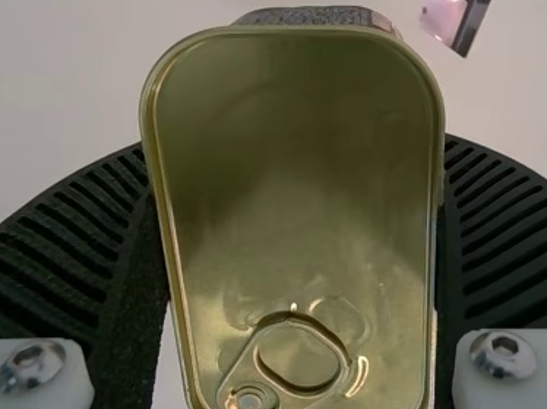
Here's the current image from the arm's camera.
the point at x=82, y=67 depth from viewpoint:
278 mm
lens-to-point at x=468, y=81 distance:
419 mm
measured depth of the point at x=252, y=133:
106 mm
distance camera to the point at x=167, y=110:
106 mm
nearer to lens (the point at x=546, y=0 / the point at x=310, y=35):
the point at x=310, y=35
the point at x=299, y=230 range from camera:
113 mm
